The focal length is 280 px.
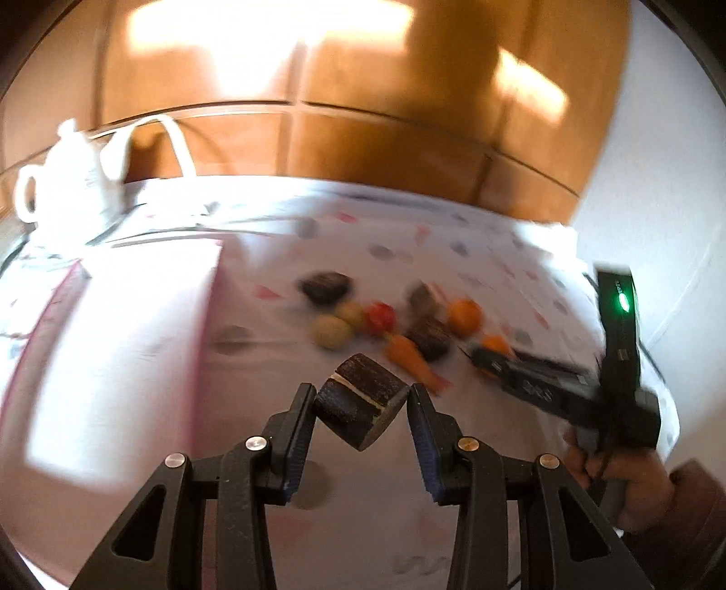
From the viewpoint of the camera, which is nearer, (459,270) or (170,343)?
(170,343)

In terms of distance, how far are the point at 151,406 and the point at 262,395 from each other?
82mm

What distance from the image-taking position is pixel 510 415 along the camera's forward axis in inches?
8.06

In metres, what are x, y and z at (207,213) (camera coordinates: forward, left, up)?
(0.340, 0.221, 0.148)

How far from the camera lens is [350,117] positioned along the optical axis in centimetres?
37.6

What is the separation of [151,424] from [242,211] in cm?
31.7

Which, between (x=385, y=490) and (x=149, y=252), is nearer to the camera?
(x=385, y=490)

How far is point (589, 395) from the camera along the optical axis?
114 millimetres

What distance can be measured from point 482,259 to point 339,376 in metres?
0.374

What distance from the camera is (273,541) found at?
4.25 inches

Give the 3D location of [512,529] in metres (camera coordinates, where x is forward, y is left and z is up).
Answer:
(0.116, -0.095, -0.133)

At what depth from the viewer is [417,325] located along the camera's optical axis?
0.773ft

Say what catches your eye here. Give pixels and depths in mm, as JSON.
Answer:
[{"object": "dark block", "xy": [361, 400], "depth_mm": 100}]

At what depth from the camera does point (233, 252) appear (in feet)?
0.896

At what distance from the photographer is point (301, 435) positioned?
0.277 feet

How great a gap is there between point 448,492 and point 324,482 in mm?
104

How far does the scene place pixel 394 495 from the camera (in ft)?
0.468

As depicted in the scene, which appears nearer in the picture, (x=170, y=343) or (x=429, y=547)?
(x=429, y=547)
